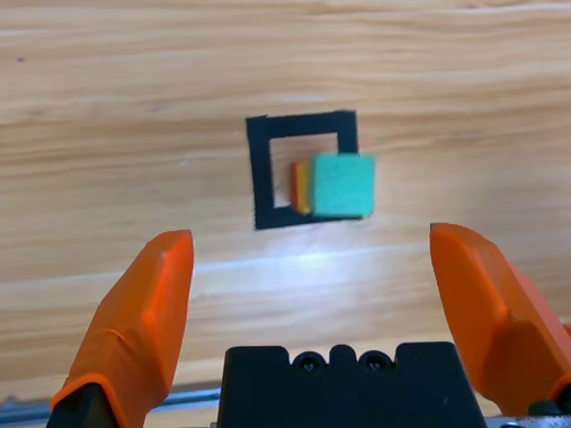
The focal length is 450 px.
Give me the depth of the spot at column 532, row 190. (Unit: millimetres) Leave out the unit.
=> 435
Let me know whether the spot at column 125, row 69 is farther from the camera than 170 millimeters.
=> yes
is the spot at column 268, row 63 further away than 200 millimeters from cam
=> yes
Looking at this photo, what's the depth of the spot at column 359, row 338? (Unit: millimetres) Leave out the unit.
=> 430
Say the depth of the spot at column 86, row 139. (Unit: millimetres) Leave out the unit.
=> 391
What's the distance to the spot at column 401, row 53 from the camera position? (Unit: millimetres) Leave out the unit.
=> 411
